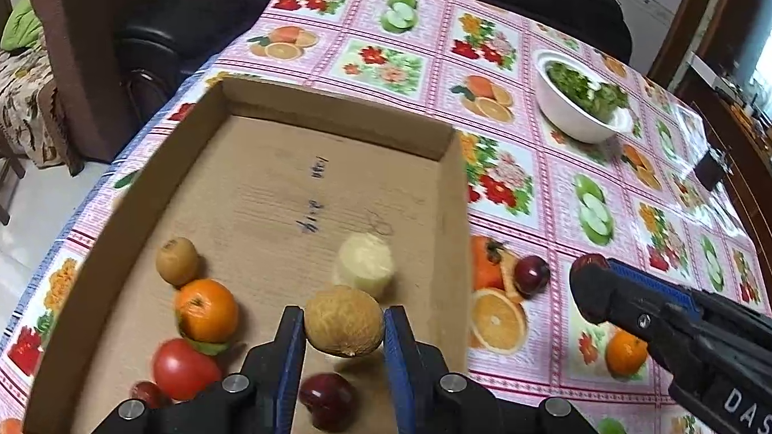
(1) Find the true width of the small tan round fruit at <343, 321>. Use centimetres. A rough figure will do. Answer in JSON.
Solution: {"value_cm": 3}
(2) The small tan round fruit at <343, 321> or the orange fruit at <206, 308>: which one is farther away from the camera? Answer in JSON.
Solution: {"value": "orange fruit"}
